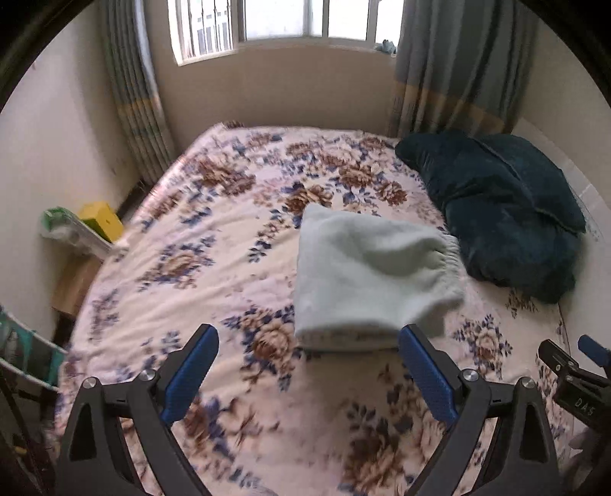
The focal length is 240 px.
Prompt: need distance the pale grey-green fleece pants seen at <366, 275> to the surface at <187, 308>
Roughly is fine.
Response: 441 mm.

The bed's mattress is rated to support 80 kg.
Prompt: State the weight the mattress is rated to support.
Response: 80 kg

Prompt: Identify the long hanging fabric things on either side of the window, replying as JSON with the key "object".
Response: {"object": "curtains"}

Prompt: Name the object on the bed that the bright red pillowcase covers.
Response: There is no bright red pillowcase; the pillow-like bundle on the bed is dark teal.

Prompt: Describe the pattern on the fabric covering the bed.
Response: Brown and dark blue flowers

